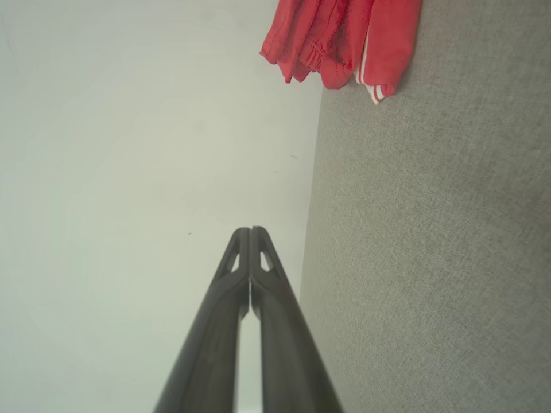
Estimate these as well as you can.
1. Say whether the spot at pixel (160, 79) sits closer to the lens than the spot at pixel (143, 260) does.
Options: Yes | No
Yes
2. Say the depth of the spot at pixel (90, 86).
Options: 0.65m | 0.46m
0.46m
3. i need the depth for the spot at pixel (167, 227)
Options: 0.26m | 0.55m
0.55m
